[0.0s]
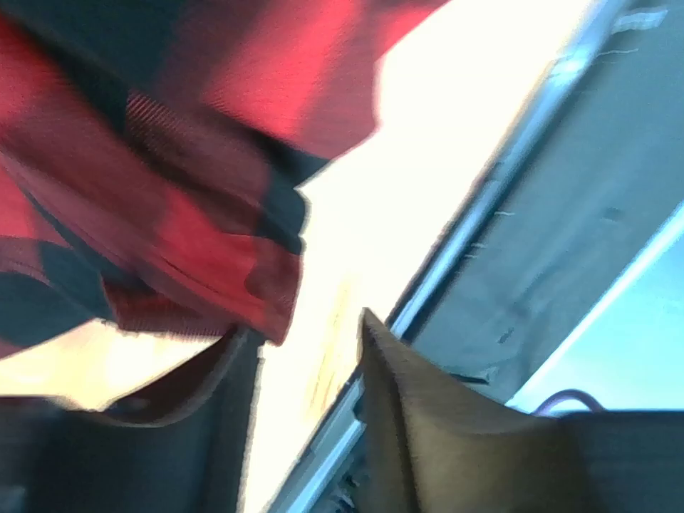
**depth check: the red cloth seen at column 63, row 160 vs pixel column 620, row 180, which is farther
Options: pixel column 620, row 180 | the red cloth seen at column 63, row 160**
pixel column 620, row 180

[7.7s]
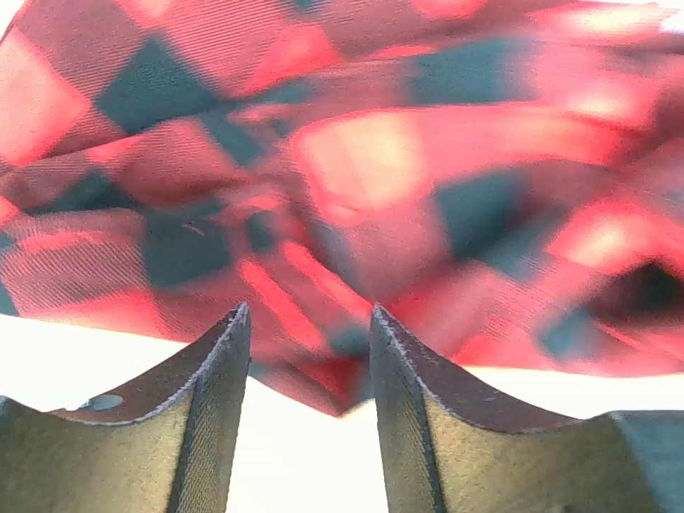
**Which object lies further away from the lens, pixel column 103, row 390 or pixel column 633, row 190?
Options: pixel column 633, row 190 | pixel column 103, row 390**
pixel column 103, row 390

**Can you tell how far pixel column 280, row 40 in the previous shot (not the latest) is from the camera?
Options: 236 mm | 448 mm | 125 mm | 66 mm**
125 mm

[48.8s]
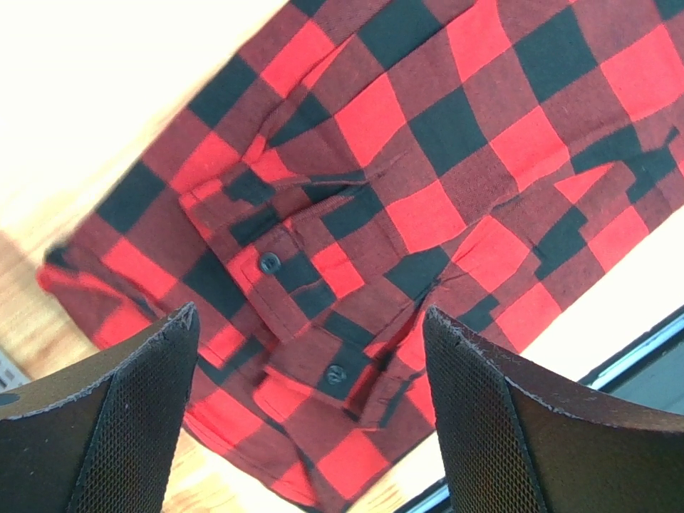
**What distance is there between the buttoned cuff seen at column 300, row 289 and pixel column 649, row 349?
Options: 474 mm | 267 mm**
267 mm

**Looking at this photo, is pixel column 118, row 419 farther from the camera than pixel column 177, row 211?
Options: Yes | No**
No

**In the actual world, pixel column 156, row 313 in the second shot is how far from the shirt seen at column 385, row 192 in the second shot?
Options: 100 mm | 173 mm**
100 mm

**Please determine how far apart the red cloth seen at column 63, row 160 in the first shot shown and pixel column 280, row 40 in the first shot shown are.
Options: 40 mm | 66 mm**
66 mm

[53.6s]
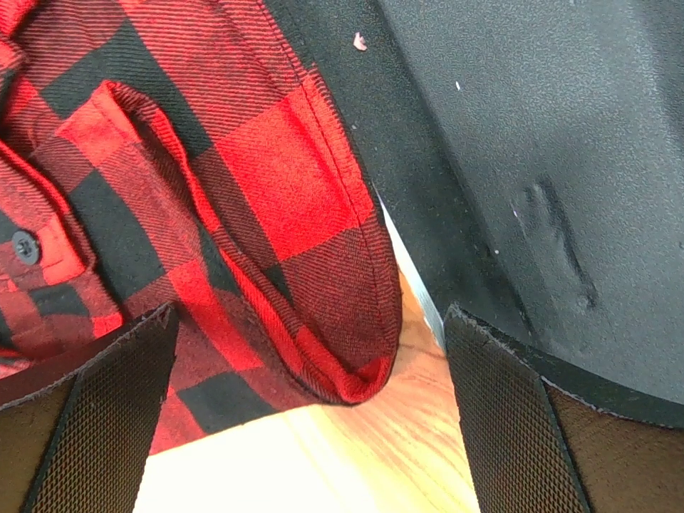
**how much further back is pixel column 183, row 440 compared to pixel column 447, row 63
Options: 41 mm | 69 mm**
69 mm

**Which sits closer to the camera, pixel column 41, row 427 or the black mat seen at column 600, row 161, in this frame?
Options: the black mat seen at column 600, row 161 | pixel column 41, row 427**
pixel column 41, row 427

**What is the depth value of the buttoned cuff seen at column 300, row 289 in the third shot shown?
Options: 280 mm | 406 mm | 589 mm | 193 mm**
280 mm

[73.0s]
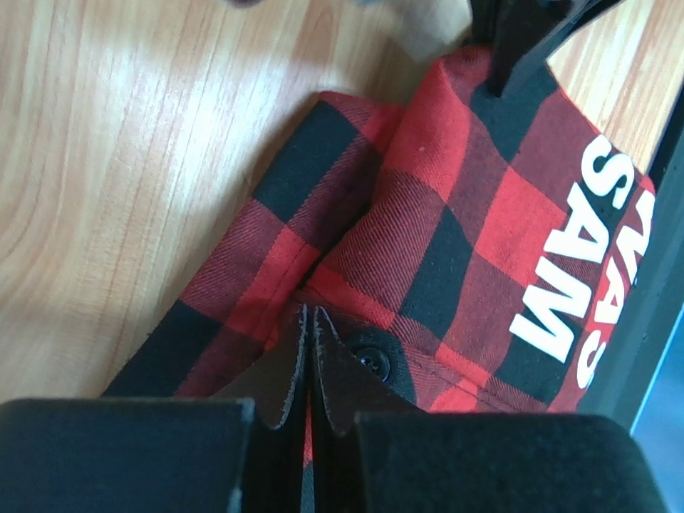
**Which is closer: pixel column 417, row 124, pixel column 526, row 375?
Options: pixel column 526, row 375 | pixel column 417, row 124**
pixel column 417, row 124

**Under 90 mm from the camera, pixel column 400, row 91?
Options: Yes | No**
No

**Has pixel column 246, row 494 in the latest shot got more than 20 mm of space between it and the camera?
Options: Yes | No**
Yes

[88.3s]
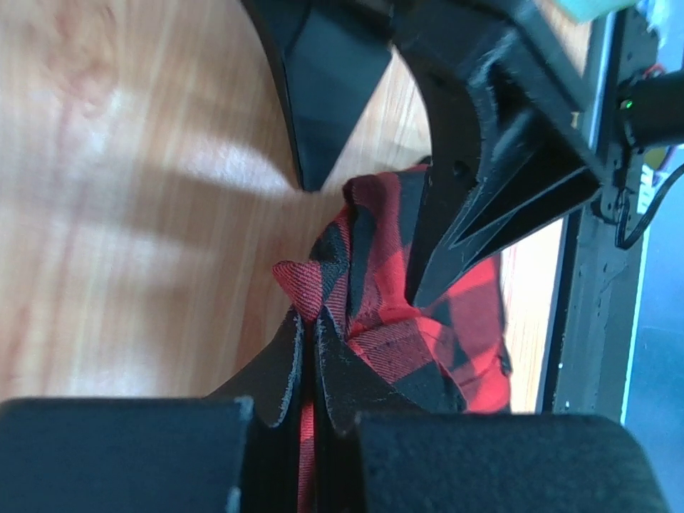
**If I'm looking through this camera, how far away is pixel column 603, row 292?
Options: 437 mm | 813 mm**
437 mm

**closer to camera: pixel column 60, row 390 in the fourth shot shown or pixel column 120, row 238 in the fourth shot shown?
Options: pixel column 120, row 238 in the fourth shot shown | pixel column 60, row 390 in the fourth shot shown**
pixel column 60, row 390 in the fourth shot shown

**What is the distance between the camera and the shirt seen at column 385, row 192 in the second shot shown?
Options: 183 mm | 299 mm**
183 mm

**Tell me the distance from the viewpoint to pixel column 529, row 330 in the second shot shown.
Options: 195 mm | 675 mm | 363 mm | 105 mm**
195 mm

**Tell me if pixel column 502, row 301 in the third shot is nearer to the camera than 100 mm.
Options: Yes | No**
No

